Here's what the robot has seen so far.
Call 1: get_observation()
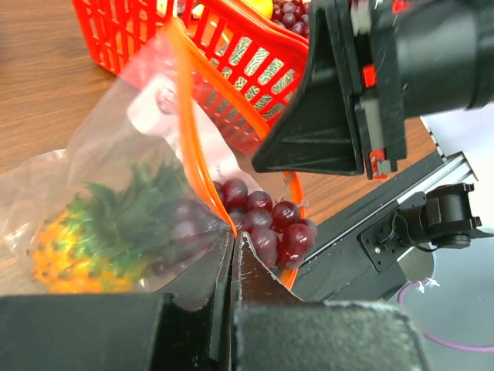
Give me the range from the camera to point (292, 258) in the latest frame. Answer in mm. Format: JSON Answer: {"estimate_mm": 195}
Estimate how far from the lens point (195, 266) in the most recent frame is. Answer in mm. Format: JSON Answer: {"estimate_mm": 97}
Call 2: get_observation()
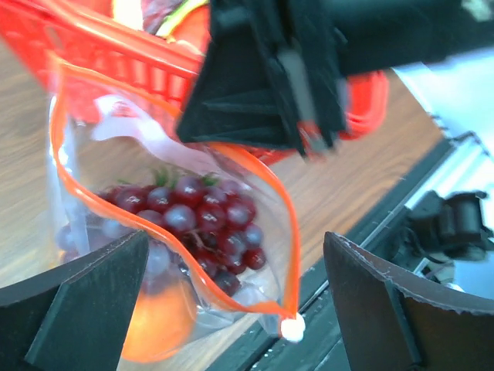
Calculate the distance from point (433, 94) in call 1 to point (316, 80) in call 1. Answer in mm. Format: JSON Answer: {"estimate_mm": 56}
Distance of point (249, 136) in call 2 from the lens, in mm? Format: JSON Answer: {"estimate_mm": 160}
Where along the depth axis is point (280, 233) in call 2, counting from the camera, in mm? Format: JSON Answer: {"estimate_mm": 223}
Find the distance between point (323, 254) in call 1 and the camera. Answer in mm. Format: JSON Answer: {"estimate_mm": 462}
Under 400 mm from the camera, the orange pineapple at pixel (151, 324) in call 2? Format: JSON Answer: {"estimate": true}
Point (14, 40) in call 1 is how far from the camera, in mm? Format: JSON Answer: {"estimate_mm": 366}
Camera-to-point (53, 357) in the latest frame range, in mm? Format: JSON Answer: {"estimate_mm": 77}
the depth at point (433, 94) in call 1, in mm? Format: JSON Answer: {"estimate_mm": 142}
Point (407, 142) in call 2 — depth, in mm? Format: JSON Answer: {"estimate_mm": 565}
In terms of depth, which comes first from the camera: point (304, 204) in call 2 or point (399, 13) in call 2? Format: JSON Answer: {"estimate": "point (399, 13) in call 2"}
